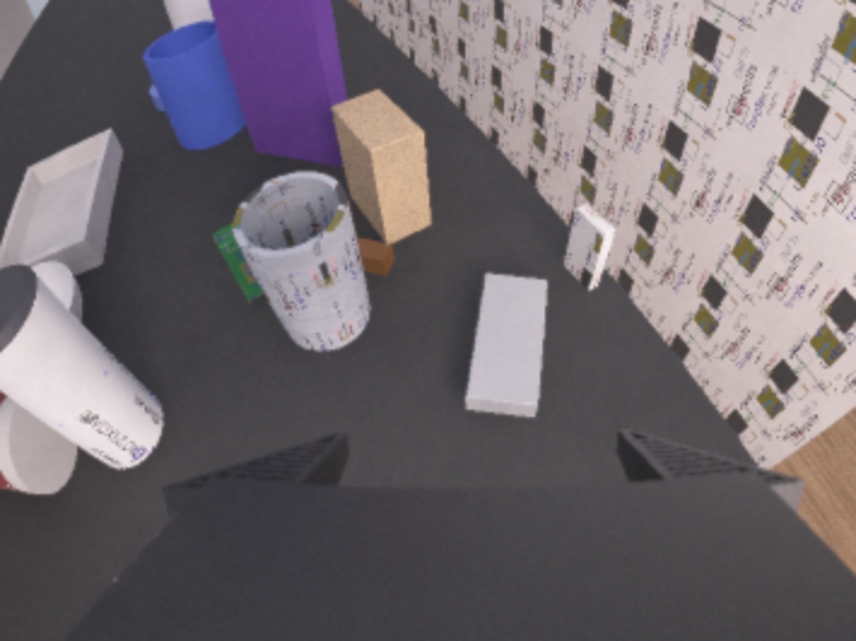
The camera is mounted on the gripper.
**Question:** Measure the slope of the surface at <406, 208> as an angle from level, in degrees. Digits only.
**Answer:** 90

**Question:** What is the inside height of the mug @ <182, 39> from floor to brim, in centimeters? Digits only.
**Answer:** 9.3

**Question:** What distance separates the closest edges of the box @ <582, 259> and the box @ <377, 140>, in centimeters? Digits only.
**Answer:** 9.6

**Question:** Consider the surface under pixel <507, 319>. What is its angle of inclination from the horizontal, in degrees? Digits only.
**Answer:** 0

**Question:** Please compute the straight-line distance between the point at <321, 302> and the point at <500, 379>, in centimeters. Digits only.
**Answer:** 10.2

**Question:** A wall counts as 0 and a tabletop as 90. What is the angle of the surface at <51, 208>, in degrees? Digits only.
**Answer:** 90

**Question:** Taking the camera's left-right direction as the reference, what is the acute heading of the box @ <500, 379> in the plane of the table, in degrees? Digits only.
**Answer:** 80

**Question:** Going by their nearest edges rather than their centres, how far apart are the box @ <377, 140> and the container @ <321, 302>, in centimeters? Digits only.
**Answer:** 3.5

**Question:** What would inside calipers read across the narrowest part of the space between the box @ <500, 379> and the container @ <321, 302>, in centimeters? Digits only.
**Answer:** 6.7

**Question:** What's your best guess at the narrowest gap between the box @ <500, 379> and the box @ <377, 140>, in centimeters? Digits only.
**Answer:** 6.7

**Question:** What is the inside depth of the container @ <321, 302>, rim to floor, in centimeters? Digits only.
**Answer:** 8.4

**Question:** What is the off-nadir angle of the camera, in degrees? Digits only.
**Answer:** 34

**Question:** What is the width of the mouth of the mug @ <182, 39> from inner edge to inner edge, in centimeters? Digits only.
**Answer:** 6.5

